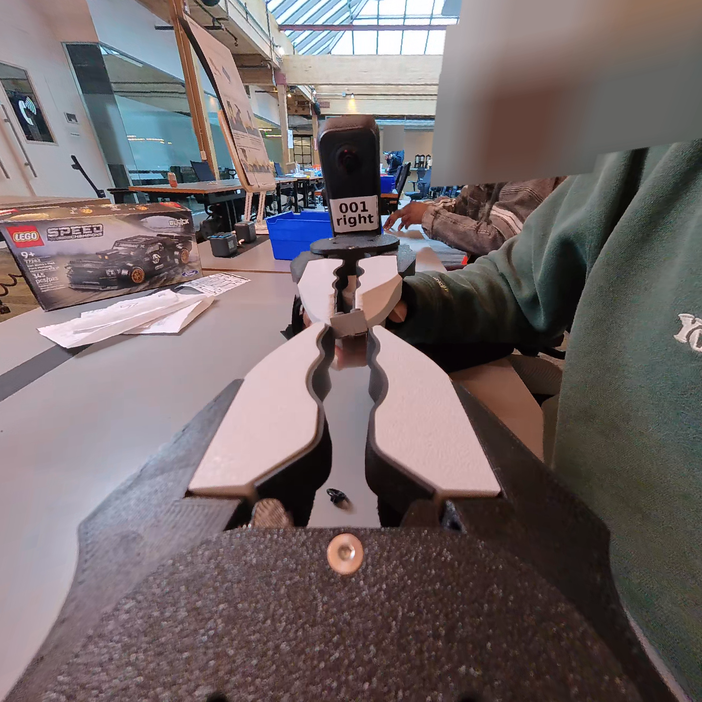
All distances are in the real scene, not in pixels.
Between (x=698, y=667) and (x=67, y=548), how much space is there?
0.343 m

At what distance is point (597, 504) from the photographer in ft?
0.611

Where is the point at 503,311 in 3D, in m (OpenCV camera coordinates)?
(0.192, -0.049, 0.370)

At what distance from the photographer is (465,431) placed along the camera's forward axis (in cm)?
7.7

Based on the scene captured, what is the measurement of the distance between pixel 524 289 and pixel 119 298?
26.47 inches

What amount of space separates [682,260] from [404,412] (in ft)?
0.689

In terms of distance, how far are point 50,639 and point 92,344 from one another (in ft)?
1.574

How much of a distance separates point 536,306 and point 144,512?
15.67 inches

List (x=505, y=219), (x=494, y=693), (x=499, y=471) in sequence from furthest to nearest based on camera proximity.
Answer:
(x=505, y=219) → (x=499, y=471) → (x=494, y=693)

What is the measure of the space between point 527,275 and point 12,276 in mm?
4237

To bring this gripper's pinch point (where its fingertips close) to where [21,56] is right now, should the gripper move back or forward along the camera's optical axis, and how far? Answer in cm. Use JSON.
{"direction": "forward", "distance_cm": 363.0}

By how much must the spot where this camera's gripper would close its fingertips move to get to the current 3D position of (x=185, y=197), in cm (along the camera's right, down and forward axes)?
(-171.2, -158.3, 290.7)

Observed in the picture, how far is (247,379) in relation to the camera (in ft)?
0.305

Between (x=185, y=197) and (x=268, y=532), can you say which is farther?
(x=185, y=197)

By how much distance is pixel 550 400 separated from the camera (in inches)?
12.14

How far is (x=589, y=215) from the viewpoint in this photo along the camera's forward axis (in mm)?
246

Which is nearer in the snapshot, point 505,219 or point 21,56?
point 505,219

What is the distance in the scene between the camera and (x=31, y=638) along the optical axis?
6.00 inches

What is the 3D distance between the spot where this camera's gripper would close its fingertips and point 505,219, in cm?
83.0

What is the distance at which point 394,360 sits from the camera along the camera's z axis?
103 mm

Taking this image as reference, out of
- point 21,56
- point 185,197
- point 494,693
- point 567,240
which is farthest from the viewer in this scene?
point 21,56

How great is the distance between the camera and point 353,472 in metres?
0.240

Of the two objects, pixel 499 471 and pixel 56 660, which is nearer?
pixel 56 660

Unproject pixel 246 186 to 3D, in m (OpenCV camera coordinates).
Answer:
(-0.359, -0.566, 1.013)

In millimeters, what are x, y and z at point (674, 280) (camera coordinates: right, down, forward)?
(190, -42, 173)

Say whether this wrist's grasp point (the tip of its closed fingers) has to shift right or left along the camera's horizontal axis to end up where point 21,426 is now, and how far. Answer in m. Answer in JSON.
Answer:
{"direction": "left", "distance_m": 0.308}

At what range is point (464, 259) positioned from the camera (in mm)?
878
